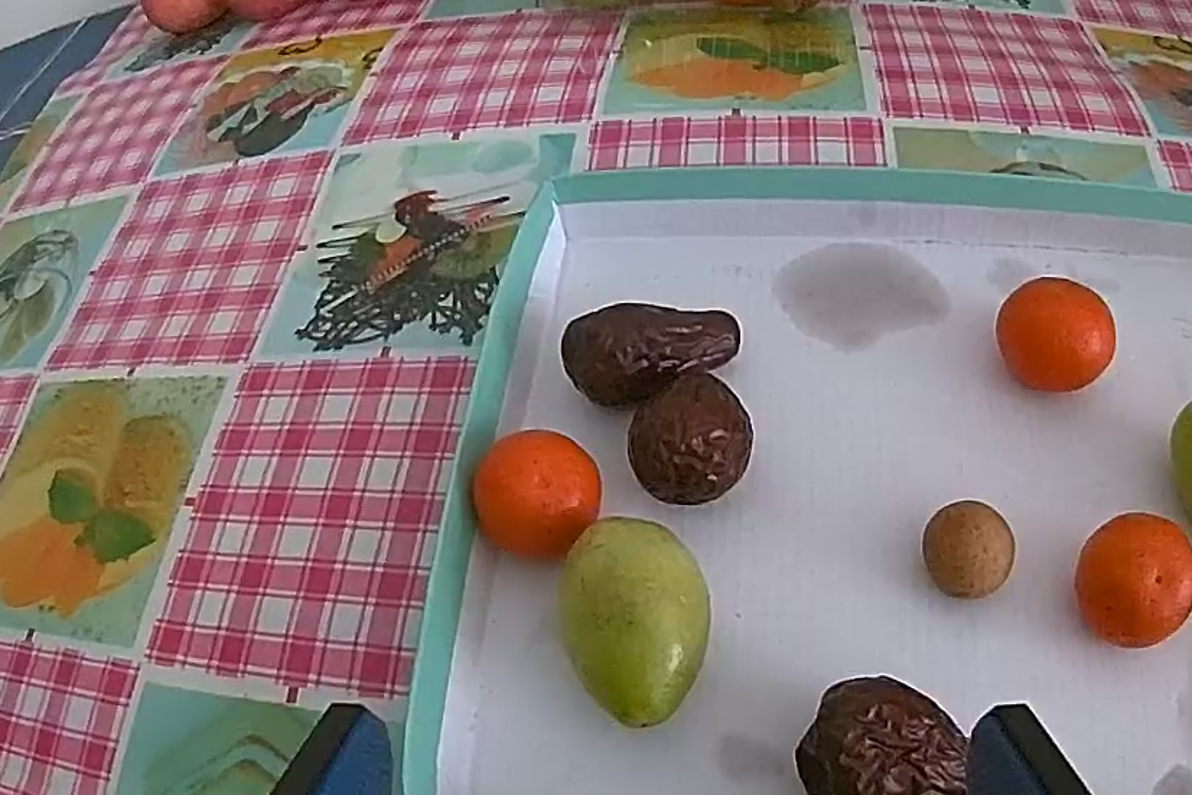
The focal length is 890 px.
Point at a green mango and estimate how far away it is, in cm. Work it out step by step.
Location: (632, 595)
Edge pixels: (634, 520), (634, 726)
Apparent size = 726 - 520 = 206 px
Physical size ≈ 5.1 cm
Distance from the camera = focal length · physical size / apparent size = 890 · 5.1 / 206 = 22.0 cm
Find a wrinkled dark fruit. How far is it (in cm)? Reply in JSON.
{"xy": [881, 756], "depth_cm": 18.7}
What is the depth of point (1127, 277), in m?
0.291
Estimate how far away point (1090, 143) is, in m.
0.324
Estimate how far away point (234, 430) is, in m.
0.296
